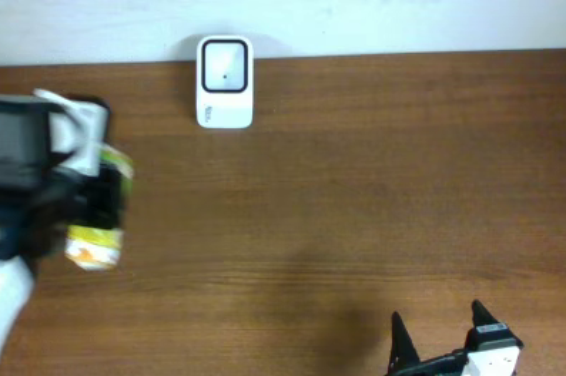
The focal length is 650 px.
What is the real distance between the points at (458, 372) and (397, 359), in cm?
7.7
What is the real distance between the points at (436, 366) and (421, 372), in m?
0.02
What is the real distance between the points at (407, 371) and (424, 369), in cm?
1.8
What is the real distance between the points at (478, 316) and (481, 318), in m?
0.01
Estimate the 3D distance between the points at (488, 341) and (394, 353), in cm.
11.5
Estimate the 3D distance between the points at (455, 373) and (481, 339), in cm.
9.5
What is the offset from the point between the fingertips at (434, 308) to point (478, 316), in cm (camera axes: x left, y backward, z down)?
-5.3, 0.0, 1.0
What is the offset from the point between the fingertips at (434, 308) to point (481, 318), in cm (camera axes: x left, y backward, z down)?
-5.1, 1.1, 1.1
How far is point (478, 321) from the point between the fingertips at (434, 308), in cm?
5.4
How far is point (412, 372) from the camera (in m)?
0.71
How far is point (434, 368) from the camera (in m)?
0.70
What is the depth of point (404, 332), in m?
0.73
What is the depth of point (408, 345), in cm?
72.0
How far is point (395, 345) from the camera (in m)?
0.76
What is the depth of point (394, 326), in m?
0.76
